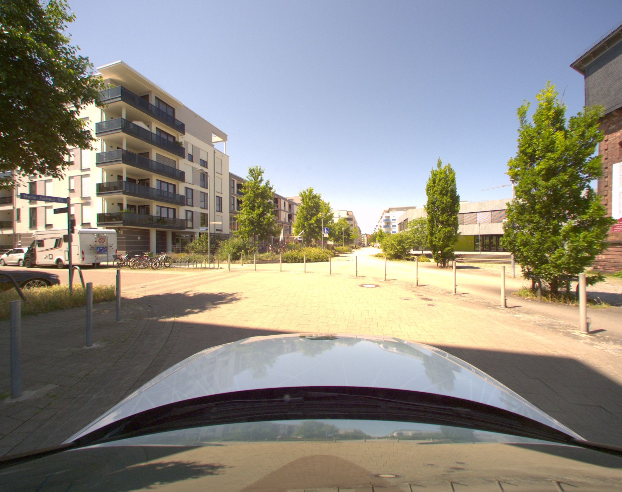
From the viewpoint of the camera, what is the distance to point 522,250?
6.20 m

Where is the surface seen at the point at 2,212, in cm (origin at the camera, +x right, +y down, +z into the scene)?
(-3865, -390, 2875)

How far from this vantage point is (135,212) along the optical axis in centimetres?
2545

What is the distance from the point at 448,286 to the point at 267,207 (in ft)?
56.2

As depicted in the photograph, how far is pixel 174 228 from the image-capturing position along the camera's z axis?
1036 inches

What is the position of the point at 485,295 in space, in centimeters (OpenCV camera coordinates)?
(483, 141, 662)

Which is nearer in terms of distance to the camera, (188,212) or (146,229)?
(146,229)

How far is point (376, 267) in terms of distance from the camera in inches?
577

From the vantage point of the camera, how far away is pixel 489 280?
9130 mm

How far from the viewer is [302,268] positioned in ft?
46.9

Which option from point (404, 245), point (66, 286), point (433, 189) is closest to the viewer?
point (66, 286)

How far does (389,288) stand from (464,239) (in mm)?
45355

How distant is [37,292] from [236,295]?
4997 millimetres

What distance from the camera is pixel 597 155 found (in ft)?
17.7

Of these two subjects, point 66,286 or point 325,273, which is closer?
point 66,286

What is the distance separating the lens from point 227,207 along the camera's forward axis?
3639 cm

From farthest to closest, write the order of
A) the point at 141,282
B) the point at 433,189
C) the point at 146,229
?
the point at 146,229
the point at 433,189
the point at 141,282

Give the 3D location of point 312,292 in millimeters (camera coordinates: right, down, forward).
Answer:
(-84, 1513, 7516)

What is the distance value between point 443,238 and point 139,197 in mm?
26688

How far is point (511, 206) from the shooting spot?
21.1 feet

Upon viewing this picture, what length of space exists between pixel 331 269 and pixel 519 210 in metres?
8.89

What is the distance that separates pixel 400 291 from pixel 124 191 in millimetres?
26470

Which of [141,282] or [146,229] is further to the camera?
[146,229]
